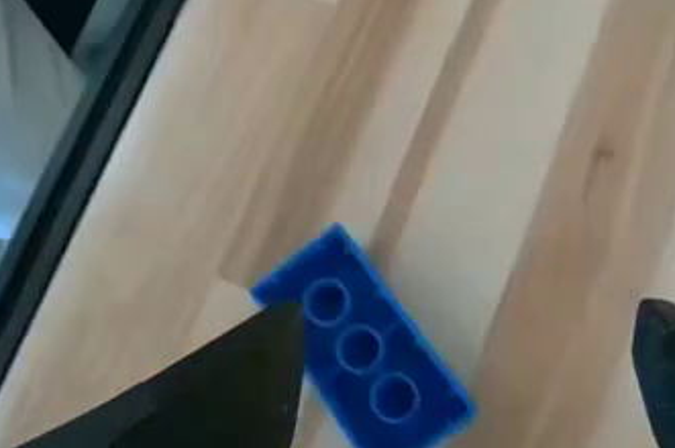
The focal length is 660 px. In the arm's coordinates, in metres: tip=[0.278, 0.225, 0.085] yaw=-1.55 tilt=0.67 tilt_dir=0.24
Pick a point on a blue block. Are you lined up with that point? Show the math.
Blue block: at (394, 396)
Going straight down, the gripper lands at: (497, 366)
Gap right in the picture ≈ -0.025 m
Gap up in the picture ≈ -0.009 m
Picture right, in the arm's axes = (cos(yaw), sin(yaw)) = (cos(-1.55), sin(-1.55)) = (0.021, -1.000)
Picture up, in the arm's axes = (-sin(yaw), cos(yaw)) = (1.000, 0.021)
Move = gap right × picture right + gap up × picture up = -0.025 × (0.021, -1.000) + (-0.009) × (1.000, 0.021) = (-0.010, 0.025) m
Target = tip + move = (0.278, 0.225) + (-0.010, 0.025) = (0.268, 0.250) m
Length of the move = √((-0.010)² + 0.025²) = 0.027 m
Lined up (within 0.02 m)? 0.027 ≥ 0.02, so no
